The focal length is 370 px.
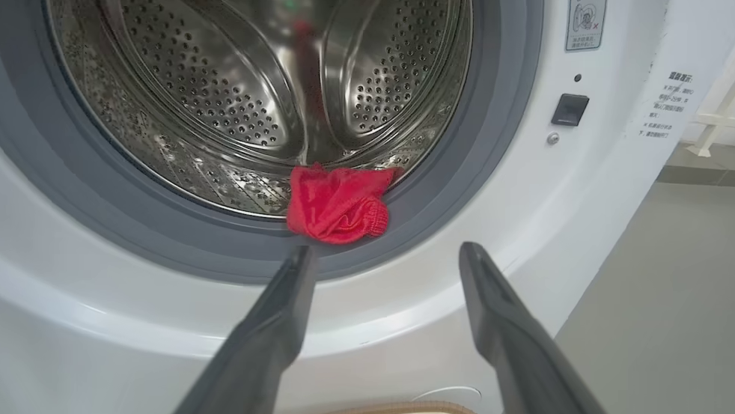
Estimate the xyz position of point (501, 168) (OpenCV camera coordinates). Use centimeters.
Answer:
(10.3, -2.9, 27.3)

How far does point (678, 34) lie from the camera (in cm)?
20.7

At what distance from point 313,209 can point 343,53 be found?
1.113ft

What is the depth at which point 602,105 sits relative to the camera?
0.239m

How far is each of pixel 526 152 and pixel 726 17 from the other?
13.7 centimetres

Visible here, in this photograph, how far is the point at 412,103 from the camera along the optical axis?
1.867 ft

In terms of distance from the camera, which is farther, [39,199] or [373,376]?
[373,376]

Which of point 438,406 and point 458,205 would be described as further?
point 438,406

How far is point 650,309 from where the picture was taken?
81.6 centimetres

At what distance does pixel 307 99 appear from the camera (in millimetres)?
584

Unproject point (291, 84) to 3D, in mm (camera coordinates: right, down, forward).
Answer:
(-115, -186, 573)

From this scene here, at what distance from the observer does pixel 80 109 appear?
0.273 meters

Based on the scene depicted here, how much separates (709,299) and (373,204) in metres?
1.103

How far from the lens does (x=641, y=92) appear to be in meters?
0.228

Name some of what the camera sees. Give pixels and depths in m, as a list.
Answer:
- drum (310,64): 0.566 m
- grey gasket (436,202): 0.297 m

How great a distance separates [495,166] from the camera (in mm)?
274

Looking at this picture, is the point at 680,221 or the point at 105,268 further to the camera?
the point at 680,221

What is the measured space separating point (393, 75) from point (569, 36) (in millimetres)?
363
